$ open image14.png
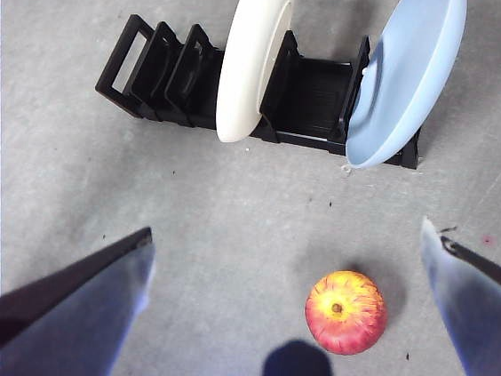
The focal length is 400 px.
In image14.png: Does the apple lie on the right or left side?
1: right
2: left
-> 1: right
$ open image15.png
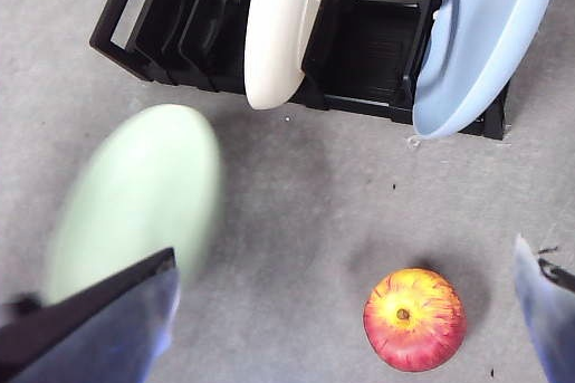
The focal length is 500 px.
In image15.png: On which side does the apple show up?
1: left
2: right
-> 2: right
